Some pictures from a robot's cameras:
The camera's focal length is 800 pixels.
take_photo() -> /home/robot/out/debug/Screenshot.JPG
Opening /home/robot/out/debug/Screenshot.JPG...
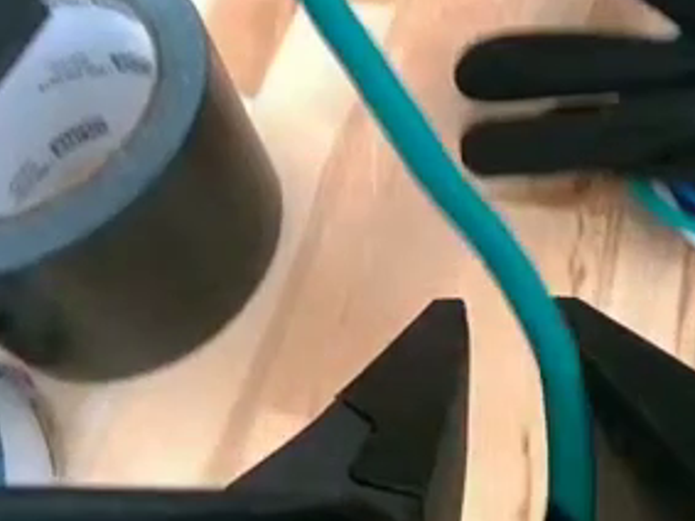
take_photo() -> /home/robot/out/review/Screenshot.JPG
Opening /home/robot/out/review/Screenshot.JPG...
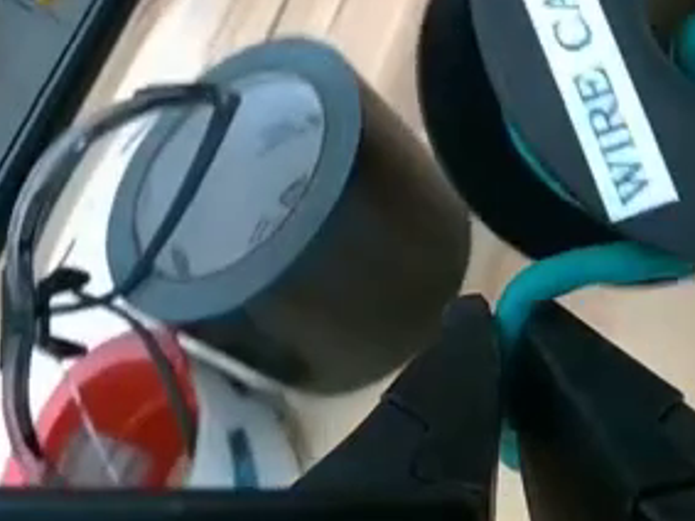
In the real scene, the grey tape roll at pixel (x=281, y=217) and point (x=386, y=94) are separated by 127 millimeters, point to point.
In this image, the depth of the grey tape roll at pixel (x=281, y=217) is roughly 239 millimeters.
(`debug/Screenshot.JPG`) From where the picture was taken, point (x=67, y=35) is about 239 millimeters away.
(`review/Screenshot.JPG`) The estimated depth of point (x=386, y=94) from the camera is 345 millimeters.
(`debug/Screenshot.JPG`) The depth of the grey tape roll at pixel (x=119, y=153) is 197 millimeters.
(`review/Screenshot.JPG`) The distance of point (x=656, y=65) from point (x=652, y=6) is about 8 millimeters.
